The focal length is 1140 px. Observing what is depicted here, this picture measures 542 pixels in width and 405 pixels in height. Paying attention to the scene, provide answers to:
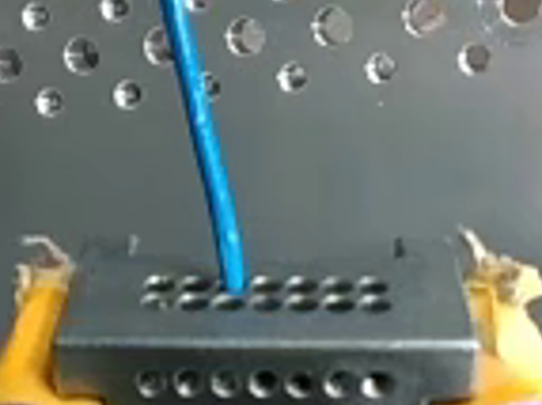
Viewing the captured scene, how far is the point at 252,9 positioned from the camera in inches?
10.60

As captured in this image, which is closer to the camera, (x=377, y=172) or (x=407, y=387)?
(x=407, y=387)

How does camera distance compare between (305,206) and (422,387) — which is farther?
(305,206)

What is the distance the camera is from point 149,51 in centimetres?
27.7

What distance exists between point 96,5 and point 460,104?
9.0 centimetres

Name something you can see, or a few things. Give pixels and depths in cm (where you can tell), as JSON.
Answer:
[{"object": "connector", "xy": [255, 338], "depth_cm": 11.2}, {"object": "blue cable", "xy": [172, 1]}]

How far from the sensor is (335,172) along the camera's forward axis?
270mm

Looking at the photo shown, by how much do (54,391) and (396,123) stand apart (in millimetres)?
164

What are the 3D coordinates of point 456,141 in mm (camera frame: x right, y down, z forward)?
(43, -14, 263)

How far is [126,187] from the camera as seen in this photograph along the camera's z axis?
0.930 feet

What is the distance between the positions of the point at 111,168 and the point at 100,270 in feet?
0.533

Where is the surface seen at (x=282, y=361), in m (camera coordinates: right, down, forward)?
(0.001, 0.016, 0.111)

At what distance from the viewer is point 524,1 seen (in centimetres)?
25.3

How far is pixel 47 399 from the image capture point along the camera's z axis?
0.370 feet

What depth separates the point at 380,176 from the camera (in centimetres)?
26.8

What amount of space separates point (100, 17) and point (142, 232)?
0.175 feet

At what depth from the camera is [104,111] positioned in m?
0.282
